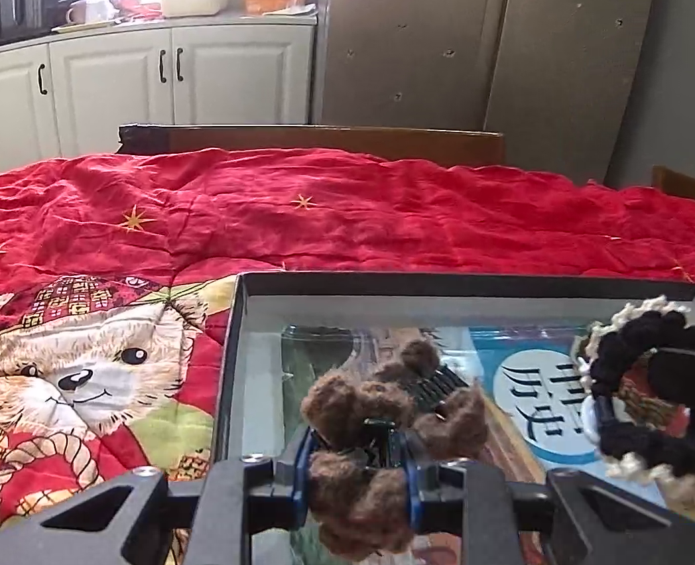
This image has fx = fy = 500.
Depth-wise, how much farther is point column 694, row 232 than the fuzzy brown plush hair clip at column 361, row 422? 31.7 centimeters
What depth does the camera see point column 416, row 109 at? 125.3 centimeters
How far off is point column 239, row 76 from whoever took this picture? 148.5 centimeters
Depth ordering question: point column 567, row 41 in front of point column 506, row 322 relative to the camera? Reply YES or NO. NO
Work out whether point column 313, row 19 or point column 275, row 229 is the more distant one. Point column 313, row 19
